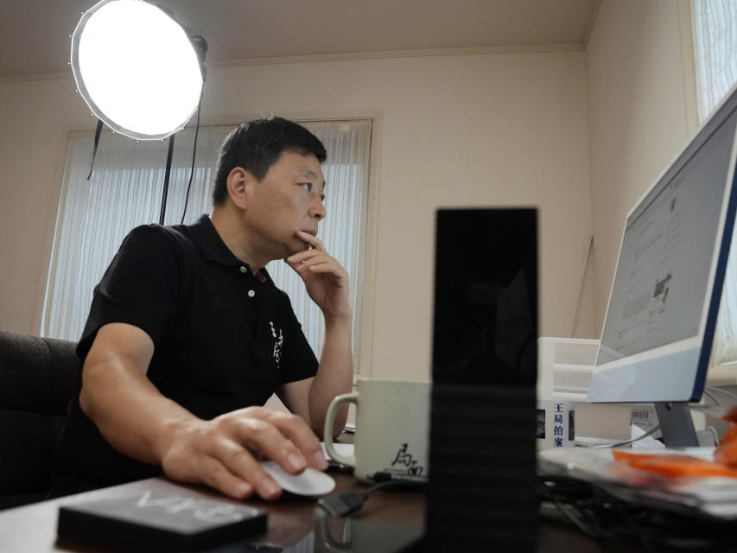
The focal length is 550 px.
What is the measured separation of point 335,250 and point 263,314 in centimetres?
174

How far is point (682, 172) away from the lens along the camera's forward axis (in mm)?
690

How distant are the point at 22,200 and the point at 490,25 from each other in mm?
2951

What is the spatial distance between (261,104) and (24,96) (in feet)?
5.35

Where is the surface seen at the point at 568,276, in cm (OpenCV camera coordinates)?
(97, 0, 268)

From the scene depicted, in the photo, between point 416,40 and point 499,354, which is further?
point 416,40

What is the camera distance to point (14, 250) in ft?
10.9

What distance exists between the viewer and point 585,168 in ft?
9.18

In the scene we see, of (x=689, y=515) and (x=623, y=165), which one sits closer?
(x=689, y=515)

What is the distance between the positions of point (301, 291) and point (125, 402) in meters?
2.28

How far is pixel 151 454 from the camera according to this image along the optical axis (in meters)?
0.62

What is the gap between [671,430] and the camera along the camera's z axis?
2.51 ft

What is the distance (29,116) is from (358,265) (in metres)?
2.39

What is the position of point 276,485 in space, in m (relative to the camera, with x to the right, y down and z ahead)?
(-0.07, 0.17, 0.44)

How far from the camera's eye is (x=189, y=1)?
8.96 feet

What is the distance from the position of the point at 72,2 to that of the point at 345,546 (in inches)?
129

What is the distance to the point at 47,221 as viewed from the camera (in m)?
3.32

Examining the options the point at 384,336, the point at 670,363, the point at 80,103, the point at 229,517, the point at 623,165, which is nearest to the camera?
the point at 229,517

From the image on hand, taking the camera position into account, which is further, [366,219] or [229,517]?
[366,219]

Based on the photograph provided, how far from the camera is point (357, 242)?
9.65 feet

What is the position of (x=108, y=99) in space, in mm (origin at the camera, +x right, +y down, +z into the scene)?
(-833, -565, 1748)

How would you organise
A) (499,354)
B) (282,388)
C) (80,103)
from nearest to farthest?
1. (499,354)
2. (282,388)
3. (80,103)

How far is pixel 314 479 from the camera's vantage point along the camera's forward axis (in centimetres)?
48
